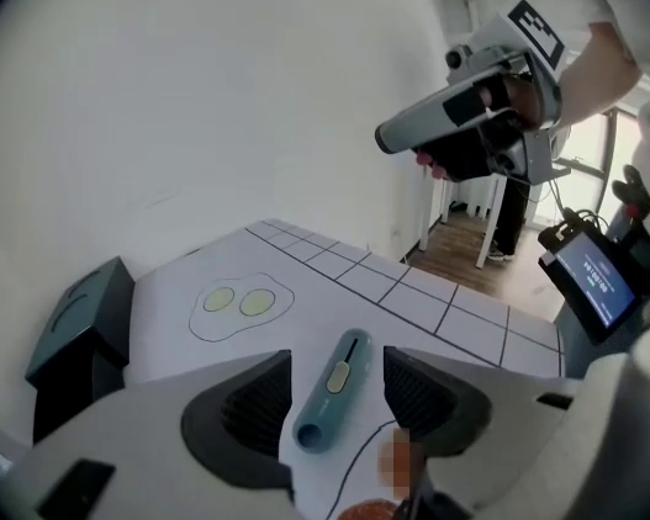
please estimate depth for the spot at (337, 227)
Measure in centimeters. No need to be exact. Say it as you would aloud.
Sixty-nine centimetres

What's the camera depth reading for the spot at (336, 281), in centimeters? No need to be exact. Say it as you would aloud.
Twenty-four centimetres

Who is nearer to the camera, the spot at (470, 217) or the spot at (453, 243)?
The spot at (453, 243)

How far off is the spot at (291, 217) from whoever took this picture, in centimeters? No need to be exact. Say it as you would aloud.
Fifty-four centimetres

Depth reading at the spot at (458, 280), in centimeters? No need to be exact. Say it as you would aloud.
One hundred seventeen centimetres

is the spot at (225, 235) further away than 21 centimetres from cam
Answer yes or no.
Yes

